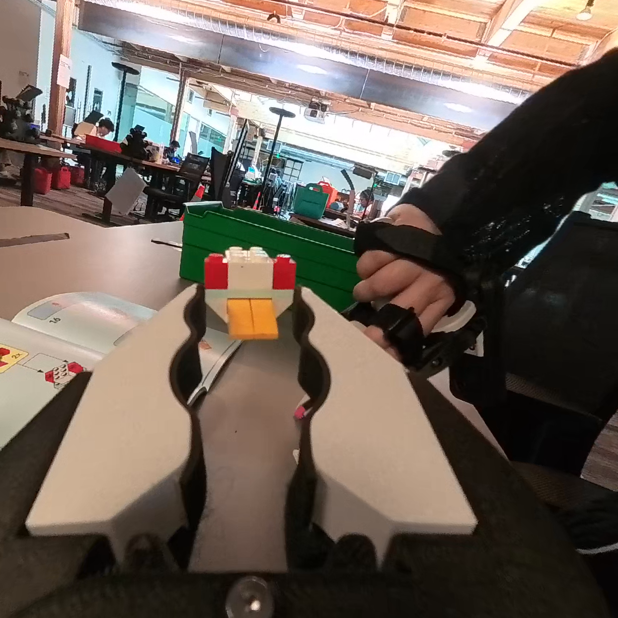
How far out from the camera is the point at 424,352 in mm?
304

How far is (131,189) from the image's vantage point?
412.8cm

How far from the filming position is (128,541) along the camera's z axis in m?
0.058

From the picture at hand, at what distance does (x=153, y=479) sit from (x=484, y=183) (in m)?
0.372

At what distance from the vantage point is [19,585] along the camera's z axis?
4.8cm

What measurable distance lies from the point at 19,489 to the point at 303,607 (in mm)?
50

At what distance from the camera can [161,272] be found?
553 millimetres

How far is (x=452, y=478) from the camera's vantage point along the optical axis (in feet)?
0.239

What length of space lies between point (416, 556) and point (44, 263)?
52.0 cm

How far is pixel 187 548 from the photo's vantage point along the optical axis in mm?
165

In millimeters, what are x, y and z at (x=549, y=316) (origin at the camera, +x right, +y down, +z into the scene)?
(506, 22, 949)

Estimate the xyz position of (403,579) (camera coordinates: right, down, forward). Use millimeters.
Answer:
(14, 41, 61)

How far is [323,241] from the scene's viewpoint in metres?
0.725

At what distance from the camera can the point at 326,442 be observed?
0.251ft

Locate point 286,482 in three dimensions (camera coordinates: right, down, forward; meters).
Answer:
(-0.015, 0.103, 0.231)
